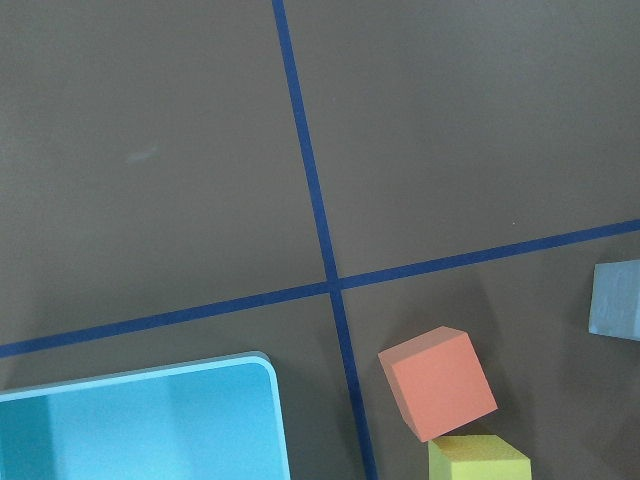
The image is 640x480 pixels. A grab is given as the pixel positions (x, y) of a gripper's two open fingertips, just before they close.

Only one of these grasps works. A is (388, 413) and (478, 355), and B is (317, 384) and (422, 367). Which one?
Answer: A

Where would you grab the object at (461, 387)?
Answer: [[384, 400], [479, 357]]

